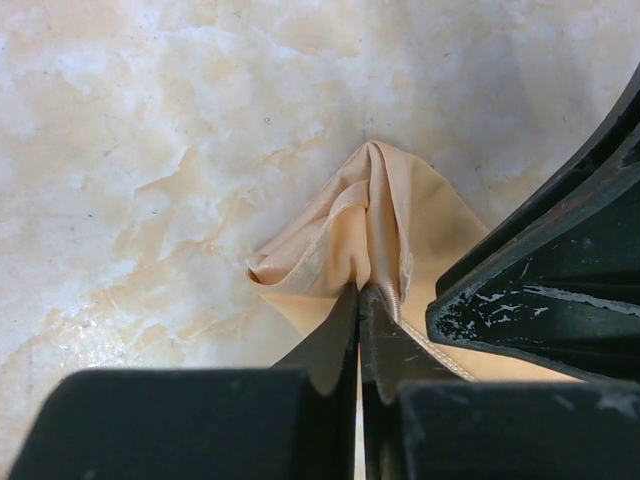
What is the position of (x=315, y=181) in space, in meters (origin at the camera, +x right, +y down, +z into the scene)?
(-0.001, -0.024, 0.180)

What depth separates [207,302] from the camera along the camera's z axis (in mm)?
178

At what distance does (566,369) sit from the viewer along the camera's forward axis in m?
0.114

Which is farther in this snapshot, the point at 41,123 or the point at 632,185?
the point at 41,123

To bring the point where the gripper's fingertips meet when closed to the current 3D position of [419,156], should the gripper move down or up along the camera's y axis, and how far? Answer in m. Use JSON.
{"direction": "up", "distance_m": 0.055}

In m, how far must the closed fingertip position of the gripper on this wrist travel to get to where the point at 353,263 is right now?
0.012

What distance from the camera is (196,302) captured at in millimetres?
178

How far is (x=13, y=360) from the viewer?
0.173 meters

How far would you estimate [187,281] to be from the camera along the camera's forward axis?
0.581 ft

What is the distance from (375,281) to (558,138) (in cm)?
11.8

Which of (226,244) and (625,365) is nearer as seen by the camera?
(625,365)

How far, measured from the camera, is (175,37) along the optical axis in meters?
0.174

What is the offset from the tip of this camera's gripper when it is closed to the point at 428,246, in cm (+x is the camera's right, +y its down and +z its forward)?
(2.8, -1.7, 1.8)

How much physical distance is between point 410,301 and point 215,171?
0.303ft

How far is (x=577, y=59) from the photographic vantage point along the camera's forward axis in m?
0.187

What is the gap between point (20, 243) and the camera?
0.565 ft

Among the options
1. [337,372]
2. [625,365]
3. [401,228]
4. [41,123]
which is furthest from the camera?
[41,123]

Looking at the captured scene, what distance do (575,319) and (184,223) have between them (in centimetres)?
14.2

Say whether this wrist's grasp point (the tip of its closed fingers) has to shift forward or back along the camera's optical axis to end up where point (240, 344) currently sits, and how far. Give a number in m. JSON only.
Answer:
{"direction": "forward", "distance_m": 0.031}

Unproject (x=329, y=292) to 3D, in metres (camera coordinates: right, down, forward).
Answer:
(0.004, 0.018, 0.150)

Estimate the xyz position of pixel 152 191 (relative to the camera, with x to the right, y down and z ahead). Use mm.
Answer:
(-65, -19, 175)

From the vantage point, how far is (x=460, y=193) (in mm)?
185

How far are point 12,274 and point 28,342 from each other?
2.6 centimetres

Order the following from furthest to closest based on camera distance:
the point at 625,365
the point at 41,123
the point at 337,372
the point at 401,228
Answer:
1. the point at 41,123
2. the point at 401,228
3. the point at 625,365
4. the point at 337,372

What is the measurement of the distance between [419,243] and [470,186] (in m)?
0.043

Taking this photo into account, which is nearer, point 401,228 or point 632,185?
point 632,185
